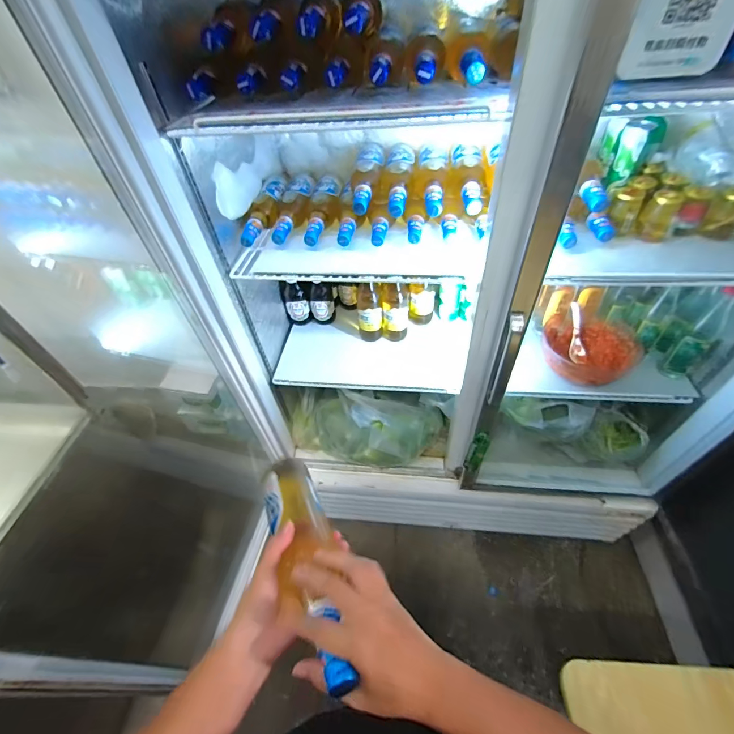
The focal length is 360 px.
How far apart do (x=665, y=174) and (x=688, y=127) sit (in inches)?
3.26

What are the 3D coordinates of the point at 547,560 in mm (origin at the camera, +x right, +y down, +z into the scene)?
(652, 699, 1296)

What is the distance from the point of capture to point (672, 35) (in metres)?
0.343

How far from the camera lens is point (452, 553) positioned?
134.2 cm

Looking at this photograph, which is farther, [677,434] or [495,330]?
[677,434]

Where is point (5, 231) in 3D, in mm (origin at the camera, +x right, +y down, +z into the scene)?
(-941, -351, 933)

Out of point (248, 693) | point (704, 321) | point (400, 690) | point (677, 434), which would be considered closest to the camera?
point (400, 690)

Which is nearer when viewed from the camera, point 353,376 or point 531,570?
point 353,376

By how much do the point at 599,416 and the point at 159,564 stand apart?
166.4 cm

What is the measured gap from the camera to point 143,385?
161.6 cm

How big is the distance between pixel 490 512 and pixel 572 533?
0.270m

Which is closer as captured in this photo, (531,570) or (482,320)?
(482,320)

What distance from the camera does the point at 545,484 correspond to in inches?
40.64

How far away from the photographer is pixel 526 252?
52.4 cm

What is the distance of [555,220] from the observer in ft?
1.563

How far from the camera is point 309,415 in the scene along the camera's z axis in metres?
1.177

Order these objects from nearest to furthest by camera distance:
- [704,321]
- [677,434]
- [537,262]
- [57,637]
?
[537,262], [704,321], [677,434], [57,637]

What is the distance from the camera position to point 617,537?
1.213 meters

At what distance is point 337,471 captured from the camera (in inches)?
47.04

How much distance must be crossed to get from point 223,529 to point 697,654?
1.621 metres

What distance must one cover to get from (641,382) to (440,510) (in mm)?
760

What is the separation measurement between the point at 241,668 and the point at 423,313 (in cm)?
88.4

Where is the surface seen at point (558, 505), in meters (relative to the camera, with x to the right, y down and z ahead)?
(0.624, 0.452, 1.171)
